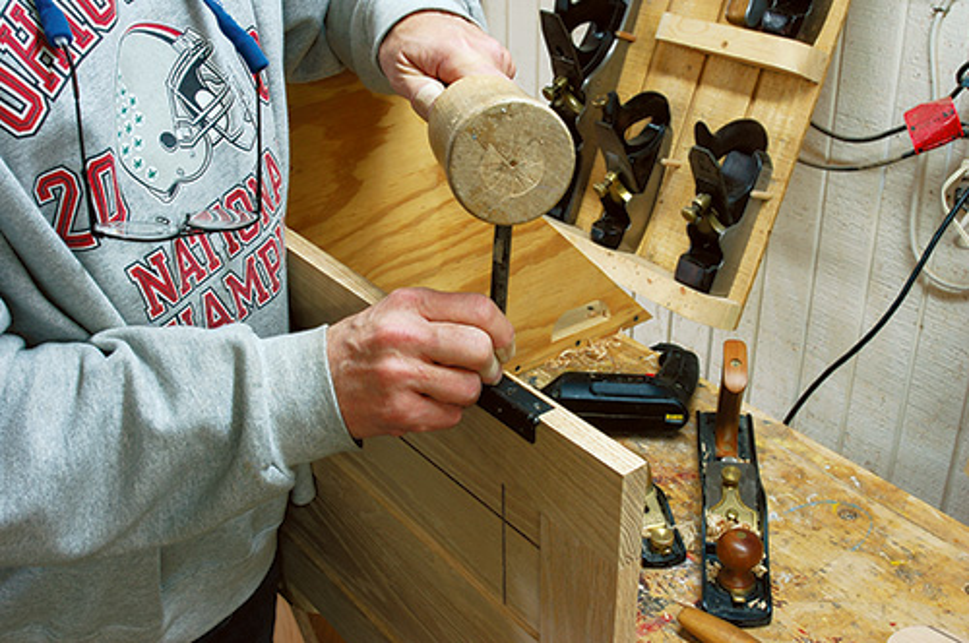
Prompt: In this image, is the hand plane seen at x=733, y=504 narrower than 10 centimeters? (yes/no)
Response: yes

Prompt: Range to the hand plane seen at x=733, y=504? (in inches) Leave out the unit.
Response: 48.6

